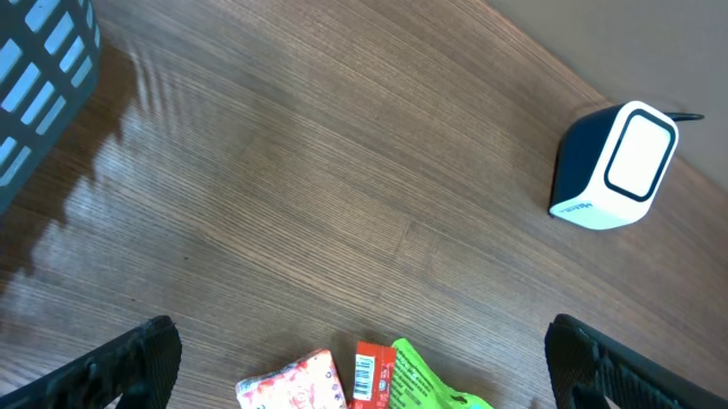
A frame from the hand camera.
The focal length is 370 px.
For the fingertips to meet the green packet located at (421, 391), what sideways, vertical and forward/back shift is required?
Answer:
4.8 cm to the right, 21.0 cm down, 14.2 cm forward
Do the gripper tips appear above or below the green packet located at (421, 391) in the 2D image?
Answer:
above
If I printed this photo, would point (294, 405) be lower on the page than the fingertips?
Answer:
yes
